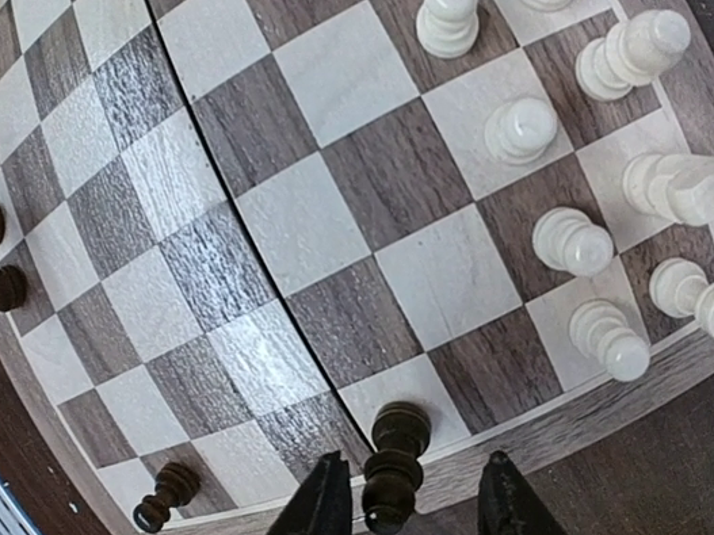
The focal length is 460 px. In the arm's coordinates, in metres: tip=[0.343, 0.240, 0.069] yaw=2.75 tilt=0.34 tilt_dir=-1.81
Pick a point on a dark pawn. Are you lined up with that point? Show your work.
Dark pawn: at (401, 427)
Where the gripper would land: (414, 469)
Gap right in the image ≈ -0.004 m
Gap up in the image ≈ -0.001 m
Image right, in the arm's axes = (cos(yaw), sin(yaw)) = (cos(2.75), sin(2.75)) = (-0.924, 0.382)
Image up, in the arm's axes = (-sin(yaw), cos(yaw)) = (-0.382, -0.924)
Move = gap right × image right + gap up × image up = -0.004 × (-0.924, 0.382) + (-0.001) × (-0.382, -0.924) = (0.004, -0.001) m
Goal = tip + move = (0.343, 0.240) + (0.004, -0.001) = (0.347, 0.239) m
Distance to move = √(0.004² + (-0.001)²) = 0.004 m
Lined up (within 0.02 m)? 0.004 < 0.02, so yes
